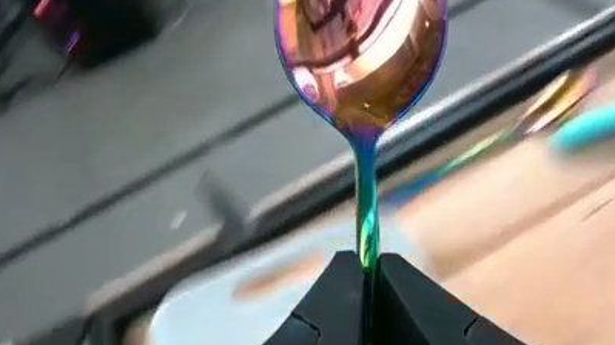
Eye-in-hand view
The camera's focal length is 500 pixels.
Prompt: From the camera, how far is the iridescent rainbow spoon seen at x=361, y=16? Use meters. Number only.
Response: 0.115

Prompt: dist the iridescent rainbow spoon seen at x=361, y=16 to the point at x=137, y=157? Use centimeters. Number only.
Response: 204.6

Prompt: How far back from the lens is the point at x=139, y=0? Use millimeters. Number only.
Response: 2622

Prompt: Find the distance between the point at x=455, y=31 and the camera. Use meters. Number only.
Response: 1.926

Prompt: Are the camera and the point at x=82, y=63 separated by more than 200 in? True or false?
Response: false

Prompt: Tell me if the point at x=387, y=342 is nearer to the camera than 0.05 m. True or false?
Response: false

